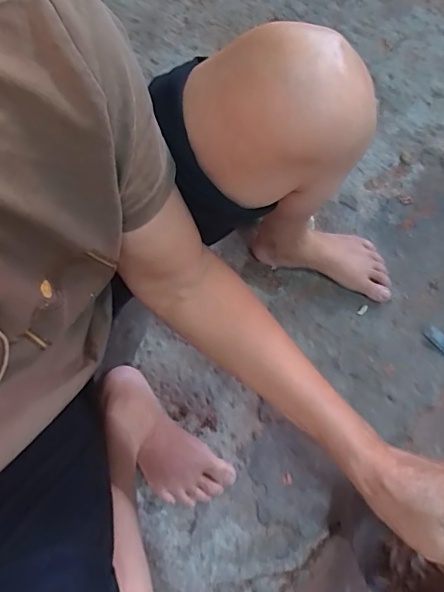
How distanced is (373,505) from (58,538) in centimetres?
23.9

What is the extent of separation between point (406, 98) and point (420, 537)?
0.65 metres

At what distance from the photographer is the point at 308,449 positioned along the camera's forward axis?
608 mm

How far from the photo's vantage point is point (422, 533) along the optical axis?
0.995 feet

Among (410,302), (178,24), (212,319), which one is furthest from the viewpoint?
(178,24)

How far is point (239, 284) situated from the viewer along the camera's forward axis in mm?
390

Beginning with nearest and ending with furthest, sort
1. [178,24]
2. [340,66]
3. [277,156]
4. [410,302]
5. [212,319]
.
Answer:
1. [340,66]
2. [277,156]
3. [212,319]
4. [410,302]
5. [178,24]

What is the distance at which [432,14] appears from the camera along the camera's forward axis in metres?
0.68

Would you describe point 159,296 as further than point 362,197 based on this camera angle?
No

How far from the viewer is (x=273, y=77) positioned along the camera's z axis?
0.732ft

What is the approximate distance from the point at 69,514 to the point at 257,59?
0.38 metres

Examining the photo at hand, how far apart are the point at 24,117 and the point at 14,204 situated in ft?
0.13

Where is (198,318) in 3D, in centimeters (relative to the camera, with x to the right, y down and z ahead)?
(-1.9, 1.6, 37.8)

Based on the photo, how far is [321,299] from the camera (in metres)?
0.64

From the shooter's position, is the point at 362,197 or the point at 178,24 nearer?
the point at 362,197

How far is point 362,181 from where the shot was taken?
660mm

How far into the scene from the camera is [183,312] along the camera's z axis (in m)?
0.38

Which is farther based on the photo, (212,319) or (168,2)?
(168,2)

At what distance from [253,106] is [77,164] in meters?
0.11

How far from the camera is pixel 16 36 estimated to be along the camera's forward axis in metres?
0.16

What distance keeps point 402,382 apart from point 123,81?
55.1cm

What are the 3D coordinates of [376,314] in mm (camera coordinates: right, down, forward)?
(236, 27, 625)

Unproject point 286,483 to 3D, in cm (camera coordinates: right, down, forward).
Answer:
(9.3, 25.3, 61.6)
